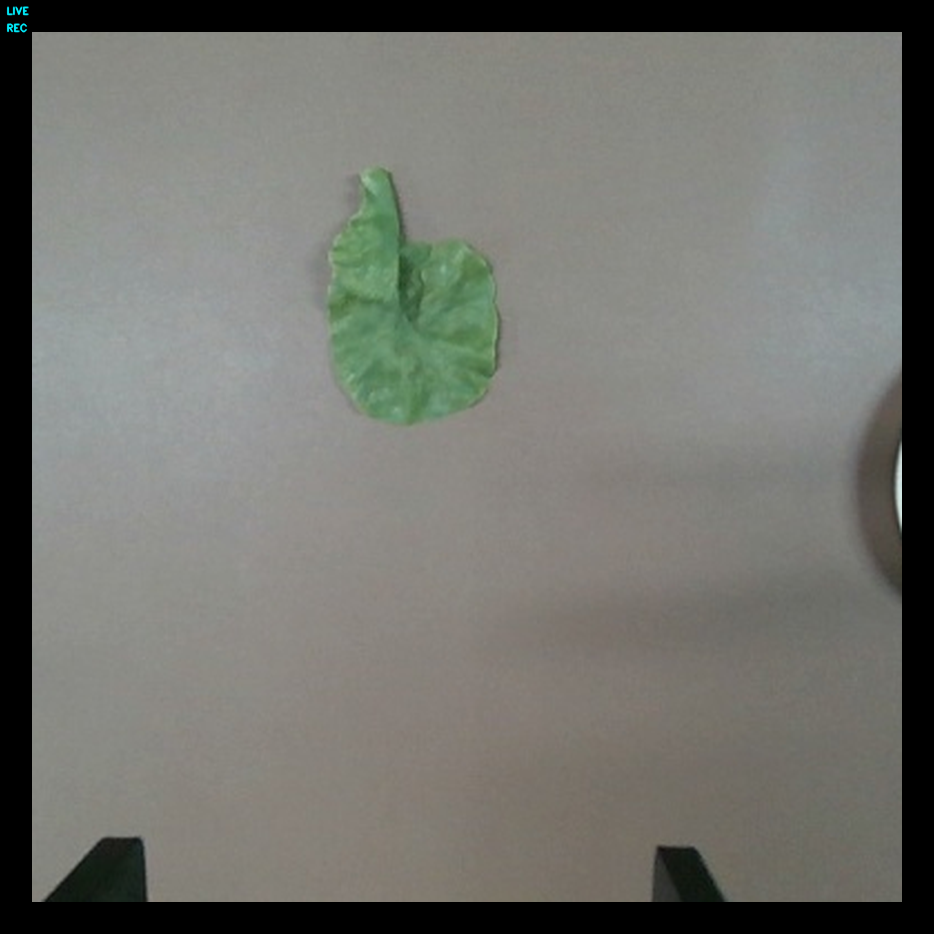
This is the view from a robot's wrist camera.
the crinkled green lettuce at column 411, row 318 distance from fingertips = 42 cm
